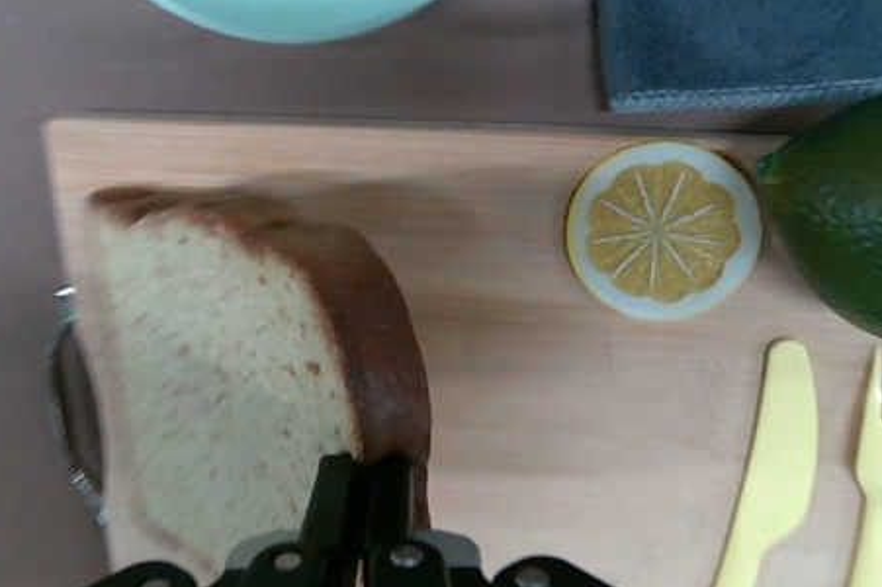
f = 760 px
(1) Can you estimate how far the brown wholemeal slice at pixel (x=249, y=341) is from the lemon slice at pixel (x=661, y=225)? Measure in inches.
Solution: 5.3
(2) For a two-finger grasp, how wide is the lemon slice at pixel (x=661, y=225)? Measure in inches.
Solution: 2.3
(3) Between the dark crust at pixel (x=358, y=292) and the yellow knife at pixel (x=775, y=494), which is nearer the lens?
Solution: dark crust
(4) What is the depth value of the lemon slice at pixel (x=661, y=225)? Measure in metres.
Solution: 0.233
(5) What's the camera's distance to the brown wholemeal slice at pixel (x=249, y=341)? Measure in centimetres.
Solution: 16.0
